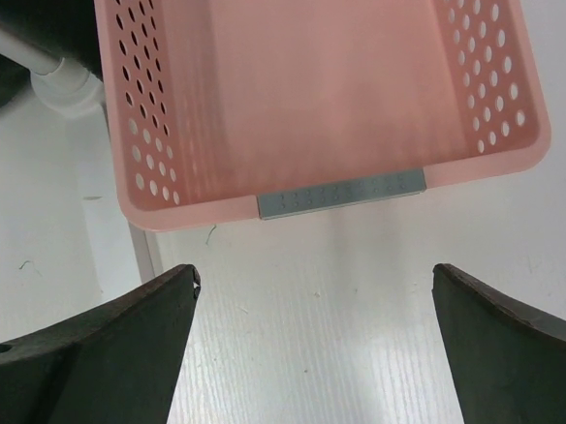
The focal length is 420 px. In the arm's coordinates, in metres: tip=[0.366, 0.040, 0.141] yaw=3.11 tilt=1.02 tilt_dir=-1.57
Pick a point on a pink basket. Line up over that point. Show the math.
Pink basket: at (283, 90)
Where the gripper would land: (325, 276)
Error right in the picture ≈ -0.028 m
Error up in the picture ≈ 0.128 m
Picture right, in the arm's axes = (cos(yaw), sin(yaw)) = (cos(3.11), sin(3.11)) = (-1.000, 0.032)
Picture up, in the arm's axes = (-sin(yaw), cos(yaw)) = (-0.032, -1.000)
Move = error right × picture right + error up × picture up = -0.028 × (-1.000, 0.032) + 0.128 × (-0.032, -1.000) = (0.024, -0.129) m
Goal = tip + move = (0.366, 0.040) + (0.024, -0.129) = (0.390, -0.089) m
Length of the move = √(0.024² + (-0.129)²) = 0.131 m
Lined up before moving (within 0.02 m)? 0.131 ≥ 0.02, so no
